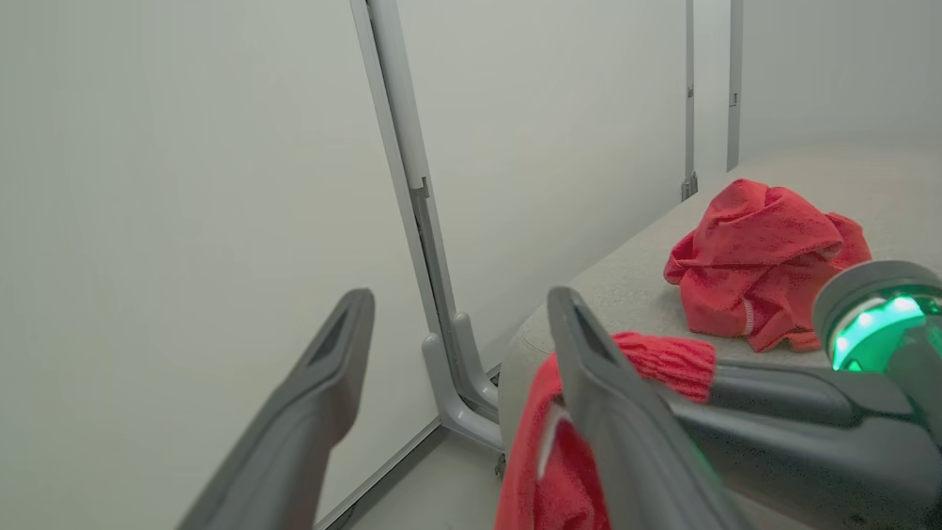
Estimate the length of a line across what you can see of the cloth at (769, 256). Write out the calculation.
Physical span ~ 13.9 cm
Endpoints: (730, 335), (800, 197)
Span in pixels = sqrt((800 - 730)**2 + (335 - 197)**2) = 155 px
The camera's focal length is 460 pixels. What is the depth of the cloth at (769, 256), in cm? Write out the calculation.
Depth = focal length * physical span / span in pixels = 460 * 13.9 / 155 = 41.3 cm
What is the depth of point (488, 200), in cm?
86.9
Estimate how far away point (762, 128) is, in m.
1.418
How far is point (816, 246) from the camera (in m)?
0.379
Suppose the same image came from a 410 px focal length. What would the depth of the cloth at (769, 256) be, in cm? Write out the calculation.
Depth = focal length * physical span / span in pixels = 410 * 13.9 / 155 = 36.8 cm
